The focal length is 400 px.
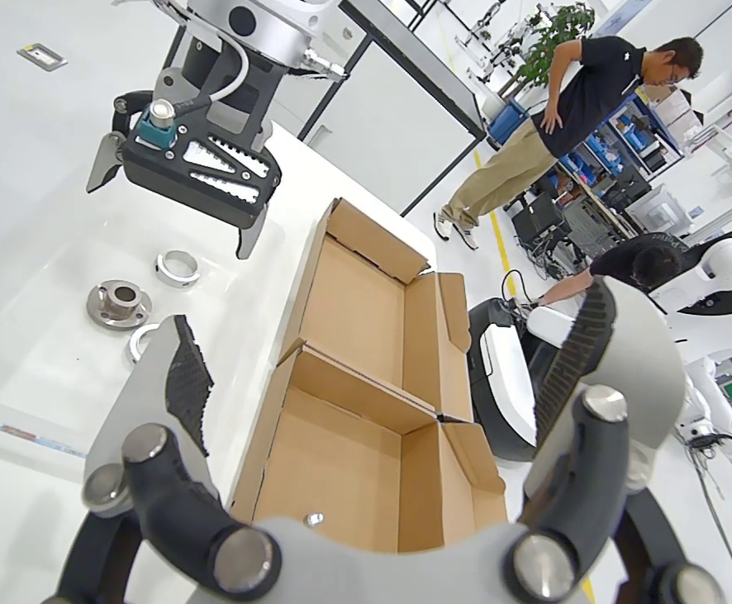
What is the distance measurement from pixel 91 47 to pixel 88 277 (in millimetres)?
1816

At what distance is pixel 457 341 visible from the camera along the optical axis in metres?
0.903

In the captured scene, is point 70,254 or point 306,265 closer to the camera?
point 70,254

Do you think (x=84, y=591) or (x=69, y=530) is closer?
(x=84, y=591)

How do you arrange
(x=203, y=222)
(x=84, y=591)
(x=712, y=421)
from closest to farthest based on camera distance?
(x=84, y=591)
(x=203, y=222)
(x=712, y=421)

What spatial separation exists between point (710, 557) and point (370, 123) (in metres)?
3.901

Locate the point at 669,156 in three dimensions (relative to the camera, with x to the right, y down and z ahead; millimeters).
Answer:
(3404, -1650, 4104)

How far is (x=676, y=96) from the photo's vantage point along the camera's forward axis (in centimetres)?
375.6

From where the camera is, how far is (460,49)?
19.527 feet

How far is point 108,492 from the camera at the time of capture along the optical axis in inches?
3.03

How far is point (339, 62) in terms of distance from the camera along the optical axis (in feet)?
3.134

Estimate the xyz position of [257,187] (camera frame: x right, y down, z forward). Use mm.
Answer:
(-58, -59, 209)

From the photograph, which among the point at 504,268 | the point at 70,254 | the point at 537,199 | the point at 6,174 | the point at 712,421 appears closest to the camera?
the point at 70,254

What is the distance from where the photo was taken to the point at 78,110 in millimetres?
1415

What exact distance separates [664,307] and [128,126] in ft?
4.887

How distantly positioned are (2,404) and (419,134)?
0.993 metres

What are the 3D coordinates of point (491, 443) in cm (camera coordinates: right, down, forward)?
(51.0, 59.5, 165.3)

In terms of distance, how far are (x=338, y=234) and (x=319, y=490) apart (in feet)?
1.370

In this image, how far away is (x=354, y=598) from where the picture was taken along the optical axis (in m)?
0.054

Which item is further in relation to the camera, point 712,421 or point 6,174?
point 6,174

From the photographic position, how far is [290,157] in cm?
78.4

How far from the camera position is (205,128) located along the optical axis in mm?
202

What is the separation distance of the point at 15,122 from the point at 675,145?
532.4 centimetres
